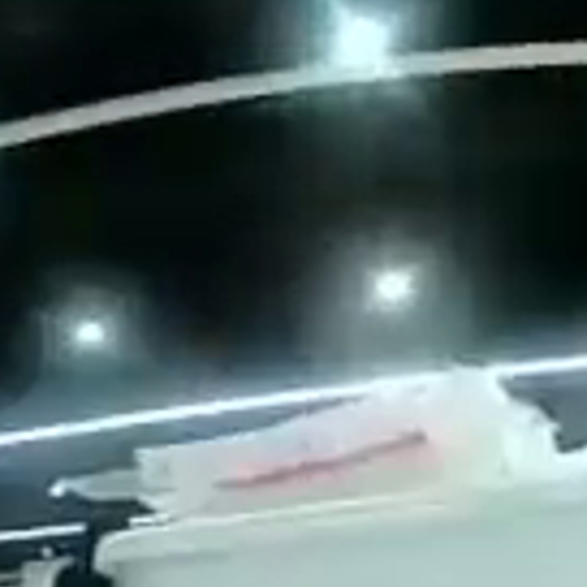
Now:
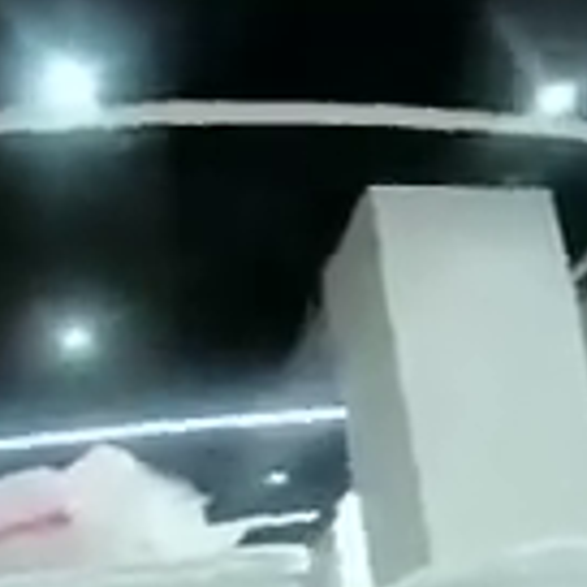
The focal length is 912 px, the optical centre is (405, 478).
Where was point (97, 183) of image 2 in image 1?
[400, 134]
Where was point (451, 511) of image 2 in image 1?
out of view
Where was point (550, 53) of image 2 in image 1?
out of view
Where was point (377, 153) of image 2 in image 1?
out of view
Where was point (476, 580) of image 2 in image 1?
out of view
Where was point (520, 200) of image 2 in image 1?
out of view
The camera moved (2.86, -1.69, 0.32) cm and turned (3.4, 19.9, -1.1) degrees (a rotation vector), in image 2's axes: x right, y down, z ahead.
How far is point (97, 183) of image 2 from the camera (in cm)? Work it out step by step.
Same point in image 1: (400, 134)
Lens distortion: too large to triangulate
Estimated depth ≈ 322.1 cm
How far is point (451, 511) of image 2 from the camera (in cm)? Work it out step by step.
Same point in image 1: out of view, so can't triangulate
Estimated depth ≈ 300.9 cm
